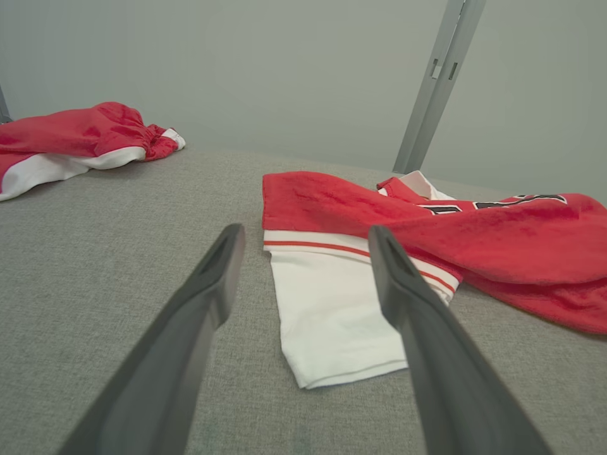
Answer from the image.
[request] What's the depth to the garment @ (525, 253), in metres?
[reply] 0.259 m
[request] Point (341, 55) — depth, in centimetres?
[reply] 59.1 cm
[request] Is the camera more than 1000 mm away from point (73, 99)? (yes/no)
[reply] no
